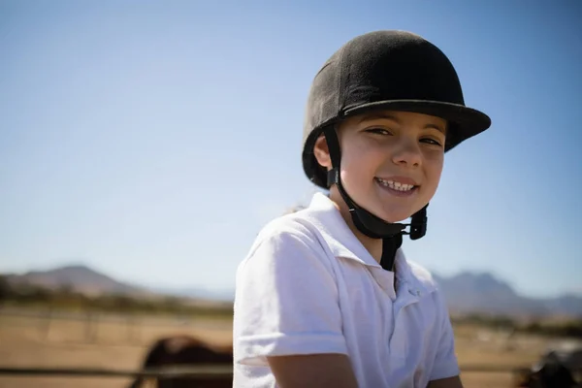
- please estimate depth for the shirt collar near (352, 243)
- 0.862 meters.
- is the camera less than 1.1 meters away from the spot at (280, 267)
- Yes.
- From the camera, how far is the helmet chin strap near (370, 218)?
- 0.902 meters.
